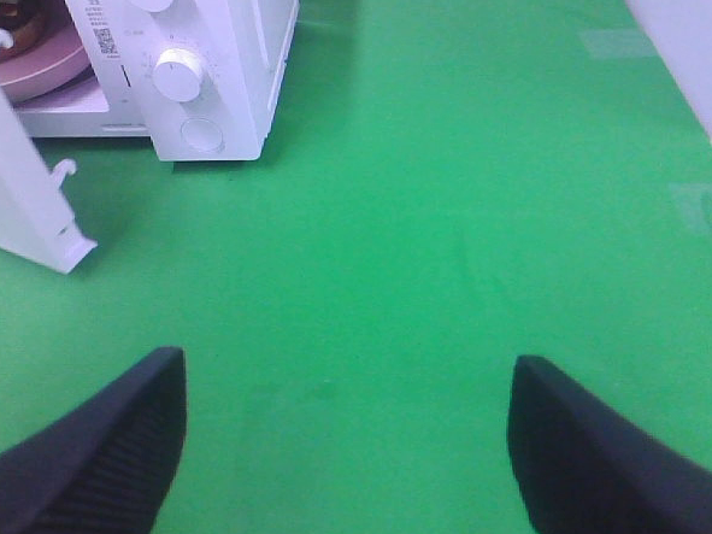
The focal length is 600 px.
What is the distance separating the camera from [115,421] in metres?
0.087

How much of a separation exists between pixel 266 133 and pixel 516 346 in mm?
286

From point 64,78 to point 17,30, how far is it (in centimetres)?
7.0

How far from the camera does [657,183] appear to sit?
1.620ft

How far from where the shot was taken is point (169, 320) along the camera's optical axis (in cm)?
43.7

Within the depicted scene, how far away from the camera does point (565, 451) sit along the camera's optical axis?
99 mm

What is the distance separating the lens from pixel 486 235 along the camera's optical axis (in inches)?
18.48

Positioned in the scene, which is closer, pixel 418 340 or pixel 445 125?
pixel 418 340

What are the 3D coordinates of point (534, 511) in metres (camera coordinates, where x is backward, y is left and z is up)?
(-0.110, -0.031, -0.043)

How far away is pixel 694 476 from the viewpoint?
0.082 m

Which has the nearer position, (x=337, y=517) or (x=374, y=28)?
(x=337, y=517)

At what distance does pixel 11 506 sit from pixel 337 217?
1.414ft

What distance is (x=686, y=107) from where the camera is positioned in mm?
552

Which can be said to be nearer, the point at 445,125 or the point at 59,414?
the point at 59,414

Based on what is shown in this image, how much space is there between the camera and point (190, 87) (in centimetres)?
45.0

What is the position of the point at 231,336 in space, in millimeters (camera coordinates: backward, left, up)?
(-425, 87, -49)

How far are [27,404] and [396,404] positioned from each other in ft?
0.794
